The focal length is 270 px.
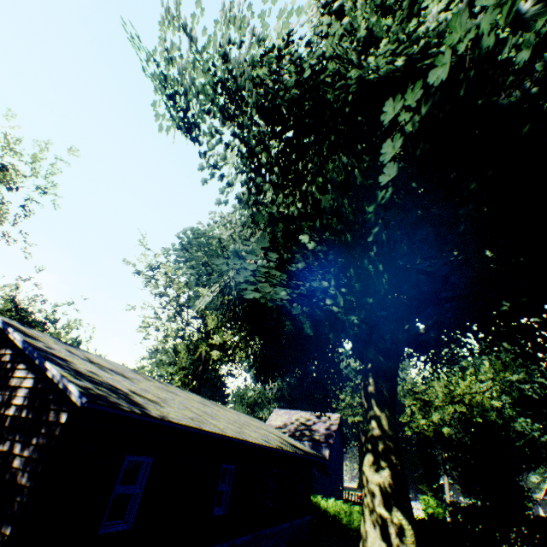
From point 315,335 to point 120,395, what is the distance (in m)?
9.36

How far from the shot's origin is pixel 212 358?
29.5m

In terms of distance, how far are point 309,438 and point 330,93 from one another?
140 feet

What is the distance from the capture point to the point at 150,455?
8.12 m

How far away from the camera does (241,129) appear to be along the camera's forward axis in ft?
26.3

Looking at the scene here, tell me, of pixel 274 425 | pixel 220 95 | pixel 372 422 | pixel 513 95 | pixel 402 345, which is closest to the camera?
pixel 513 95

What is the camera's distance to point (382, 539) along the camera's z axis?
9234 millimetres

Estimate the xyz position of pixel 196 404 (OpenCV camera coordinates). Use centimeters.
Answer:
(-364, 617, 1286)

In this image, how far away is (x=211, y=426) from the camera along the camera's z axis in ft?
30.7

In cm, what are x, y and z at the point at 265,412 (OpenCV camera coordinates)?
(-217, 3720, 7325)

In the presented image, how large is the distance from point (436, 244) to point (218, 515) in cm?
1239

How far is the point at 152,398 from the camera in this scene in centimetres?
888

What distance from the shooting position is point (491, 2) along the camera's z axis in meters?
4.43

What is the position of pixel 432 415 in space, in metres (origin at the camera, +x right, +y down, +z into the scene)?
(23.82, 21.38, 41.09)

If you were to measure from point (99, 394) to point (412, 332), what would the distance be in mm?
7827

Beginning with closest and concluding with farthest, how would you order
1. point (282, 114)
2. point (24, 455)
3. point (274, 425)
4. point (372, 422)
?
point (24, 455)
point (282, 114)
point (372, 422)
point (274, 425)

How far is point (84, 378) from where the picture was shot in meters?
6.91

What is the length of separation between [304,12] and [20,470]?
14255 millimetres

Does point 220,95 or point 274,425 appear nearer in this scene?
point 220,95

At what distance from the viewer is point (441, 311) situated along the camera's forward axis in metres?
12.5

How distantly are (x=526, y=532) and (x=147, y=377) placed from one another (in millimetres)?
26216

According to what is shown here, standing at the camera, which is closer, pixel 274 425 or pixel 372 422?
pixel 372 422

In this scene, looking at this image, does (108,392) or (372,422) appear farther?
(372,422)
